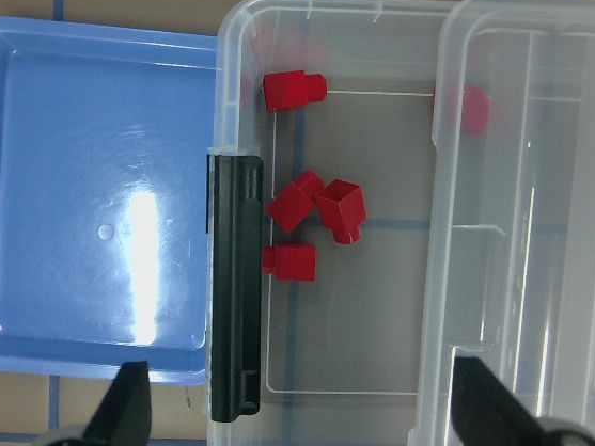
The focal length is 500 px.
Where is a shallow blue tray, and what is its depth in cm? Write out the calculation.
Location: (81, 259)
Edge pixels: (77, 375), (93, 25)
Size in the image = √((93 - 77)² + (375 - 25)²) = 350 px
Physical size ≈ 33.3 cm
Depth = focal length × physical size / size in the image = 500 × 33.3 / 350 = 47.6 cm
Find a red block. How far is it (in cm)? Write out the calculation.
Location: (291, 261)
Edge pixels: (289, 243), (289, 280)
Size in the image = 280 - 243 = 37 px
Physical size ≈ 3.3 cm
Depth = focal length × physical size / size in the image = 500 × 3.3 / 37 = 44.6 cm
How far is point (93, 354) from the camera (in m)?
0.489
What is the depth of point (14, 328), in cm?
49.7
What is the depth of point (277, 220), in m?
0.456
